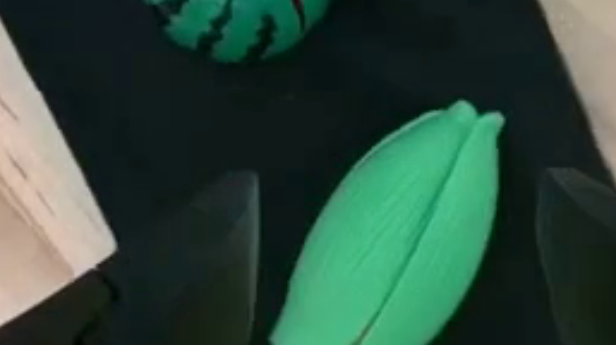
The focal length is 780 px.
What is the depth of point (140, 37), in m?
0.266
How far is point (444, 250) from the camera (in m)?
0.224
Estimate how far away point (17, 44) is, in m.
0.268
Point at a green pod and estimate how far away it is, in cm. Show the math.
Position in the image: (396, 252)
Edges: (328, 199), (470, 288)
Apparent size = √((470 − 328)² + (288 − 199)²) = 168 px
True size ≈ 4.9 cm
Depth = focal length × true size / apparent size = 780 × 4.9 / 168 = 22.8 cm
